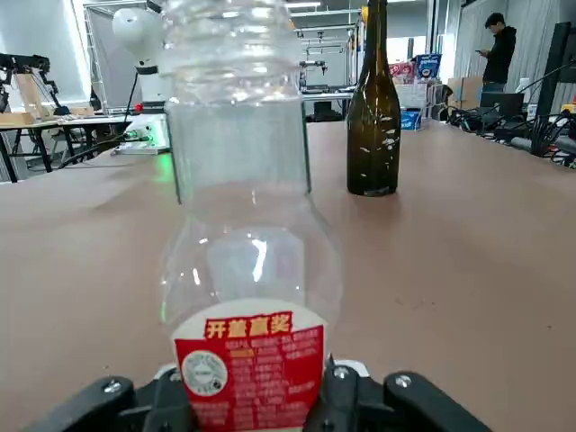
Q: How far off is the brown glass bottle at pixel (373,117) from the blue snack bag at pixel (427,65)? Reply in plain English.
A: ~949 mm
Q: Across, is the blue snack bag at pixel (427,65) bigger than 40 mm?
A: yes
